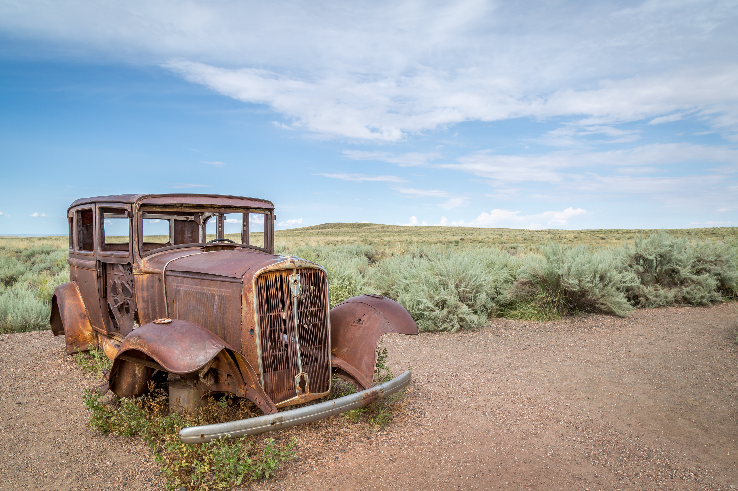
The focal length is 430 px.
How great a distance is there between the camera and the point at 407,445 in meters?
3.83

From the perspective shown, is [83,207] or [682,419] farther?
[83,207]

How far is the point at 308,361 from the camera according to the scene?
3.94m

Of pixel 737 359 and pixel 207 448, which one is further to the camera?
pixel 737 359

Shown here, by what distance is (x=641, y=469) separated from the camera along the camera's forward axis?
3.55 m

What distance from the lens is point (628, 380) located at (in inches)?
223

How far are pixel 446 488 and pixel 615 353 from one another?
483 centimetres

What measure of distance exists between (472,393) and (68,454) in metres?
4.03

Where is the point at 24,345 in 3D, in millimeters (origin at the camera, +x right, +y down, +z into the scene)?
(-5565, 1612, 7000)

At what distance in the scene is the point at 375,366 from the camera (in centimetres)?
462

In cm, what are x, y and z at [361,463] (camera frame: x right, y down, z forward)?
(-6, 176, 350)

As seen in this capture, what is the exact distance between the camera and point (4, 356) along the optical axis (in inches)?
253

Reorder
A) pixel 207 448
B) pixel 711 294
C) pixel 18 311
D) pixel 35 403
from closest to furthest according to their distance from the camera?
pixel 207 448
pixel 35 403
pixel 18 311
pixel 711 294

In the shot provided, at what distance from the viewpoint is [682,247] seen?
34.9ft

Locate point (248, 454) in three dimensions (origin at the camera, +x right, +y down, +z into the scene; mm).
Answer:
(-981, 1702, 3539)

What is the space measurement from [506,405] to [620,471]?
138 cm

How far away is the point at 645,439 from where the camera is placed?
4074mm

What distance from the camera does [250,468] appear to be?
3182 mm

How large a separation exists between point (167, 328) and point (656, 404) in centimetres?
518

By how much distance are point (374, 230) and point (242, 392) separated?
236ft

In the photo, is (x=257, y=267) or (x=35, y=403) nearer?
(x=257, y=267)

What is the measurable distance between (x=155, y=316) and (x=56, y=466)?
1498 mm

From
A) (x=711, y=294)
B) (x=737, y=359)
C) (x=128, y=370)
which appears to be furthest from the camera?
(x=711, y=294)
